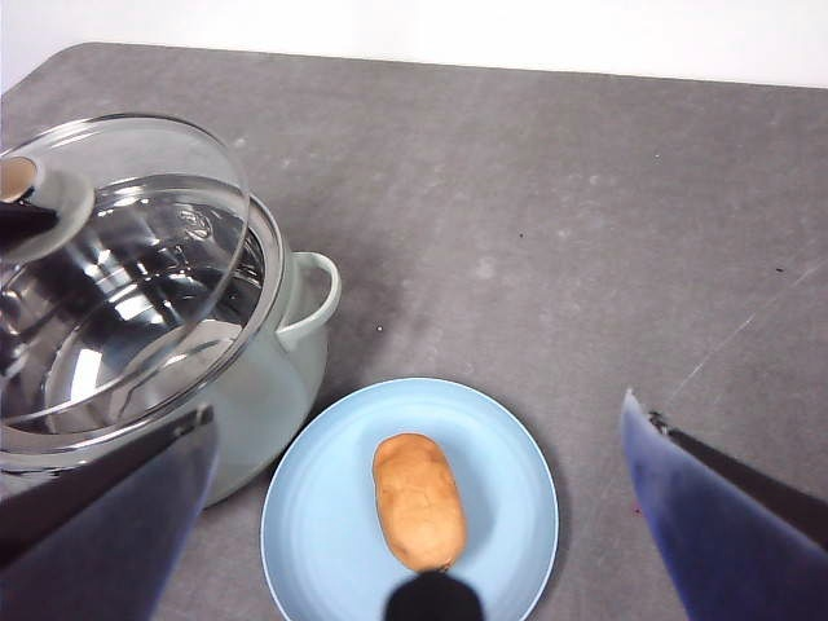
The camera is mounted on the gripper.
Operator: If you cut the picture in two and binned the half without the lid, which half, right or left, did you bin?
(a) right
(b) left
Robot: a
Operator: Suppose a robot must pull the lid, not push it, so it lines up with the image centre. Which side of the lid should the gripper hold, right or left?
(a) right
(b) left
Robot: a
Operator: Suppose the wrist-camera picture is spun 180 degrees. Of the lid or the potato, which ends up closer to the image's top?
(a) the lid
(b) the potato
Robot: b
